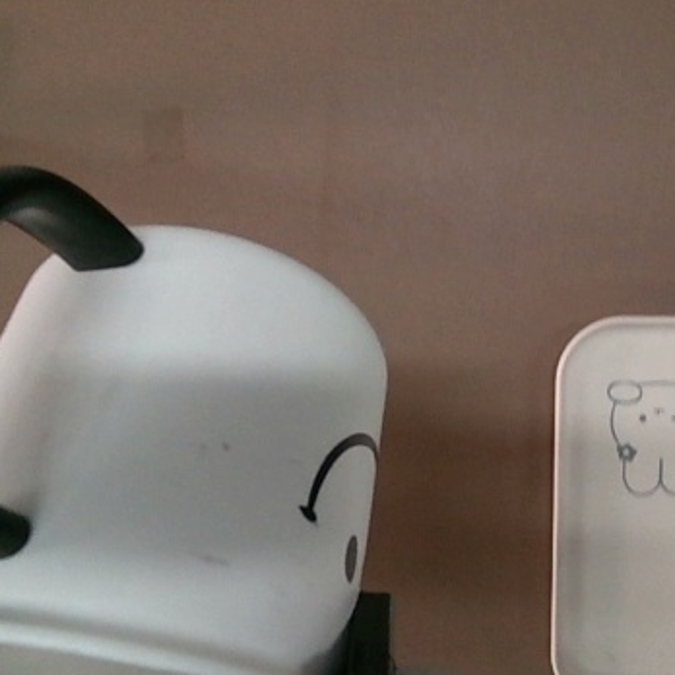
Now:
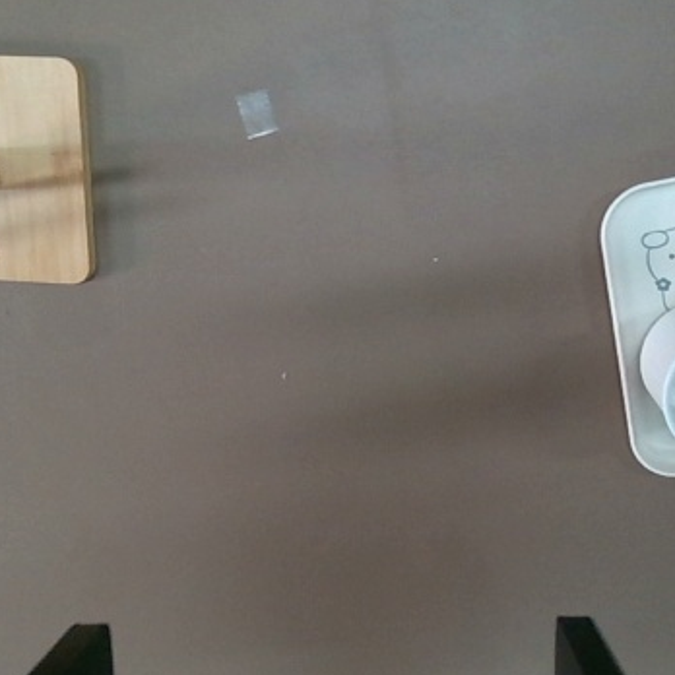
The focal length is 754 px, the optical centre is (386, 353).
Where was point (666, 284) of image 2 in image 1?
[630, 452]
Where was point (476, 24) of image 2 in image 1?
[447, 84]
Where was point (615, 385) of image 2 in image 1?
[544, 572]
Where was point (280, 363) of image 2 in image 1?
hidden
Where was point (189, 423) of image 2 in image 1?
out of view
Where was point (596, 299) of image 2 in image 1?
[537, 454]
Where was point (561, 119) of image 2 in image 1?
[531, 218]
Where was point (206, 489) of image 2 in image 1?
out of view
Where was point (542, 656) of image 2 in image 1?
out of view
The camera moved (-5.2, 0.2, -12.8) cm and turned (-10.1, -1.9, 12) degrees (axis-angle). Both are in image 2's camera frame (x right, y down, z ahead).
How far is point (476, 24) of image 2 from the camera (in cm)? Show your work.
In image 1: (447, 84)
Lens distortion: small
Without the rotation = (447, 84) rotated by (10.1, 1.9, -12) degrees = (401, -88)
Shift in y = -88 - 24 = -112 px
Pixels from centre = -88 - 353 = -441 px
Depth = (focal length * move down - pixels from centre * move ahead) / shift = (754 * 0.2 - (-441) * (-12.8)) / (-112) = (150.8 - 5644.8) / (-112) = -5494 / (-112) = 49.1 cm
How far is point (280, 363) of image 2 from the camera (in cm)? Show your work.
In image 1: hidden, so can't triangulate
Depth: about 57.2 cm
